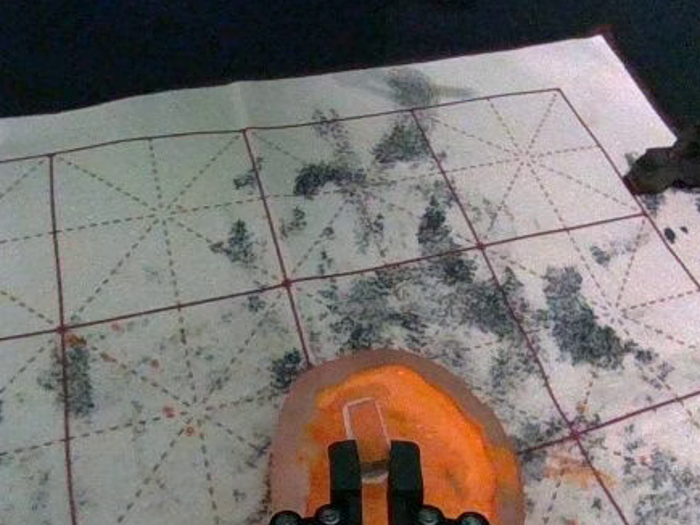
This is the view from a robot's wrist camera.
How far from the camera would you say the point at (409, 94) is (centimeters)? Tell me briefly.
The point at (409, 94) appears at a camera distance of 37.1 cm.
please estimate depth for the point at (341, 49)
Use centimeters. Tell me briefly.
Looking through the camera, the point at (341, 49) is about 38.8 cm away.
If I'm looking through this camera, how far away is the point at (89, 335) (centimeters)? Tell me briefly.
The z-distance from the camera to the point at (89, 335) is 26.7 cm.
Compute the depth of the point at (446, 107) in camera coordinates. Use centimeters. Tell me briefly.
Seen from the camera, the point at (446, 107) lies at a depth of 36.8 cm.
